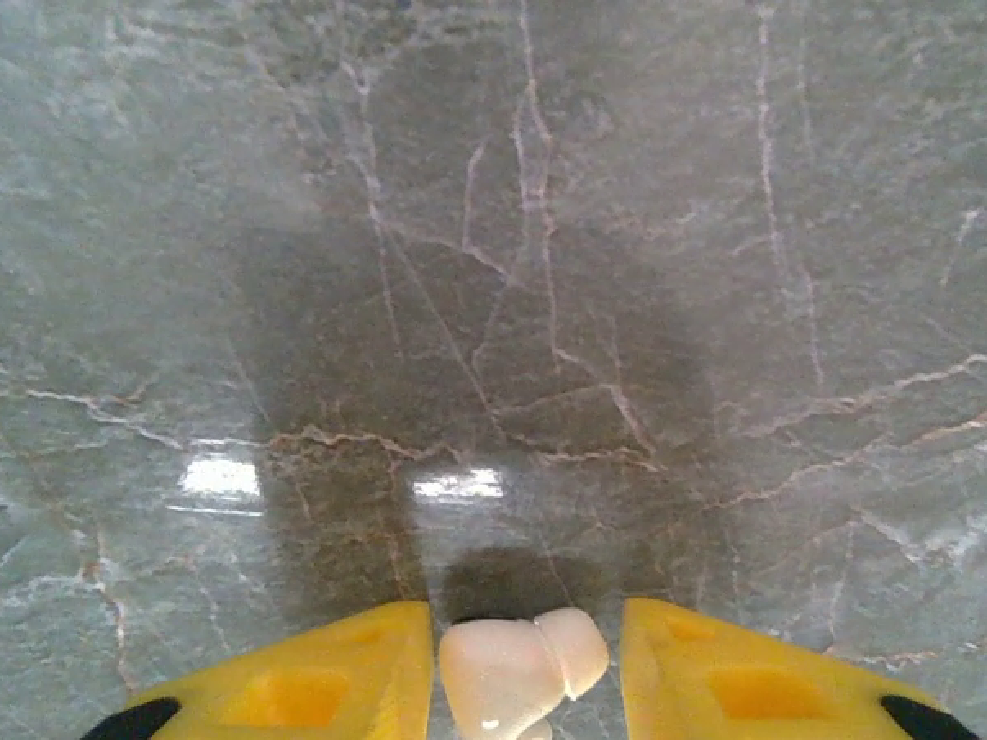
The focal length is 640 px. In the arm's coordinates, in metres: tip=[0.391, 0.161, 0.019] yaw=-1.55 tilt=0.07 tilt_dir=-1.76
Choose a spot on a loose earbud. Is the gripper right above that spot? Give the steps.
Loose earbud: at (511, 686)
Going straight down, the gripper lands at: (528, 628)
Gap right in the image ≈ -0.003 m
Gap up in the image ≈ 0.000 m
Image right, in the arm's axes = (cos(yaw), sin(yaw)) = (cos(-1.55), sin(-1.55)) = (0.021, -1.000)
Image up, in the arm's axes = (-sin(yaw), cos(yaw)) = (1.000, 0.021)
Move = gap right × image right + gap up × image up = -0.003 × (0.021, -1.000) + 0.000 × (1.000, 0.021) = (0.000, 0.003) m
Goal = tip + move = (0.391, 0.161) + (0.000, 0.003) = (0.391, 0.164) m
Length of the move = √(0.000² + 0.003²) = 0.003 m
Lined up (within 0.02 m)? 0.003 < 0.02, so yes
